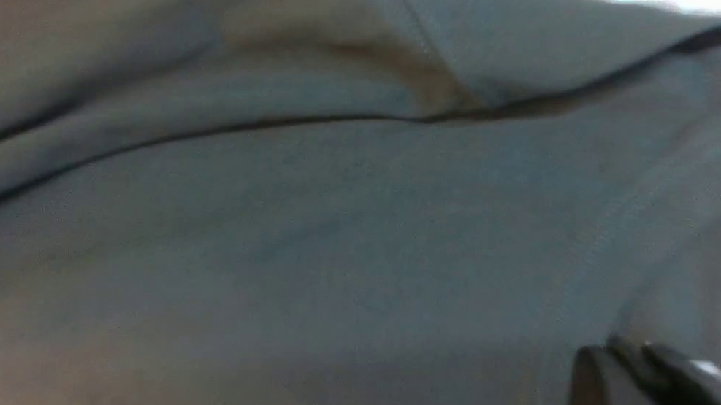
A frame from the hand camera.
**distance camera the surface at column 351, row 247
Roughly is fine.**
Looks like 10 inches.

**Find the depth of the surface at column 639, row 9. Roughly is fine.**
The camera is 9 inches from the surface at column 639, row 9.

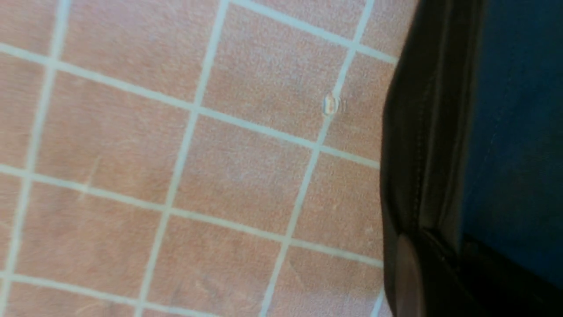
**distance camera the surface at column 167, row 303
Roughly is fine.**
Looks like 6 inches.

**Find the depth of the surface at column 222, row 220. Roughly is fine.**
The camera is 6 inches from the surface at column 222, row 220.

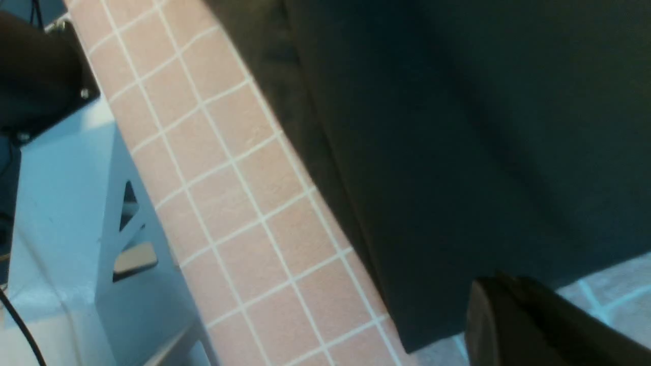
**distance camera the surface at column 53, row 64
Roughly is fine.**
Looks like 14 inches.

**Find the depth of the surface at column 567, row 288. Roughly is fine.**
The camera is 11 inches from the surface at column 567, row 288.

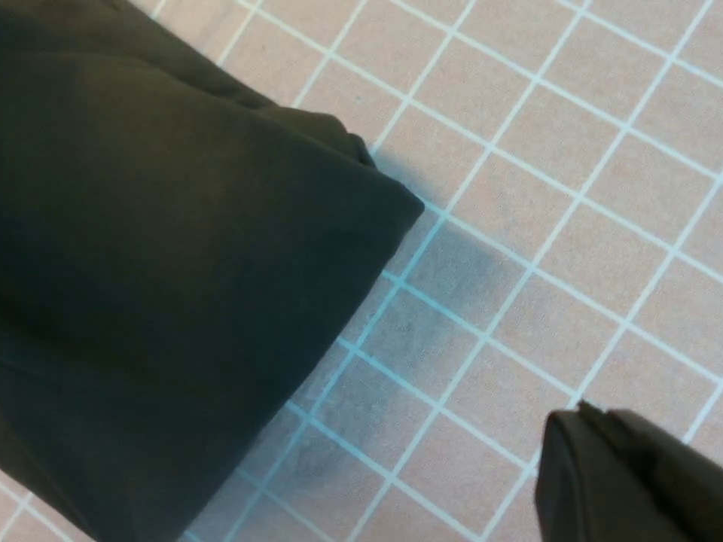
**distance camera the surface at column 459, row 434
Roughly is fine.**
Looks like 12 inches.

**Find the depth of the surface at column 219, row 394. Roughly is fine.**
The camera is 12 inches from the surface at column 219, row 394.

